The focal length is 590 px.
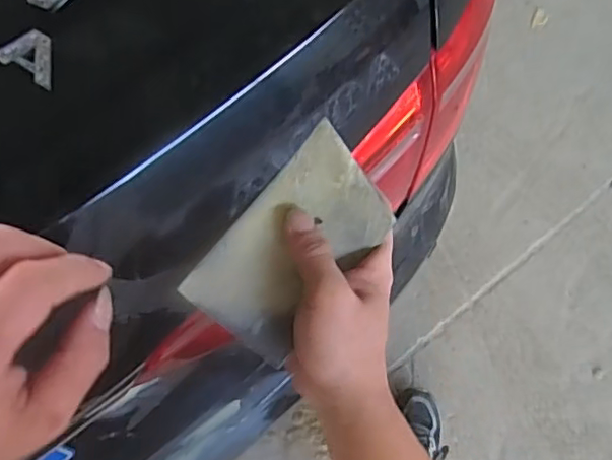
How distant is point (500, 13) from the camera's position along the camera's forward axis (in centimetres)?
148.2

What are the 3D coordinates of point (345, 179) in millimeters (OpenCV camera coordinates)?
(24, -30, 353)

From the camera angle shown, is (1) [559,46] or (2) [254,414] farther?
(1) [559,46]

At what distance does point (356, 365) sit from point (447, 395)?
39.03 inches

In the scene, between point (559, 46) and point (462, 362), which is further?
point (559, 46)

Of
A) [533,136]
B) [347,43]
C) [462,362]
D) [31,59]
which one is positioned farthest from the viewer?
[533,136]

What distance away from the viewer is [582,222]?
1331 mm

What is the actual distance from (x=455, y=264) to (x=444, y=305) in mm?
95

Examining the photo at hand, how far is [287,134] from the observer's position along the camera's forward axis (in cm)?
34.5

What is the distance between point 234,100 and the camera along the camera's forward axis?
0.316 meters

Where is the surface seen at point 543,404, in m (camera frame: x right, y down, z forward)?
(0.507, 0.373, 1.238)

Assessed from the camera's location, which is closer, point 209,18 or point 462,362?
point 209,18

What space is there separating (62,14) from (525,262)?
1196 millimetres

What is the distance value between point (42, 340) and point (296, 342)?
13.1 cm

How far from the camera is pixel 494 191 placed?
4.455 feet

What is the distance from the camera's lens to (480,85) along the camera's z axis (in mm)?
1396

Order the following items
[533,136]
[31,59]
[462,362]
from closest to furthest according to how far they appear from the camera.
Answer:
[31,59] < [462,362] < [533,136]

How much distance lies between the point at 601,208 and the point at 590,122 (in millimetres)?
216

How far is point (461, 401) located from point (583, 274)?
0.400 meters

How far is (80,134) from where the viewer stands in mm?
297

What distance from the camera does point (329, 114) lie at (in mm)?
357

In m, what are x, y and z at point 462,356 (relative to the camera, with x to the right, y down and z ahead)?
(0.337, 0.274, 1.261)

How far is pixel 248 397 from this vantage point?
64.4 centimetres
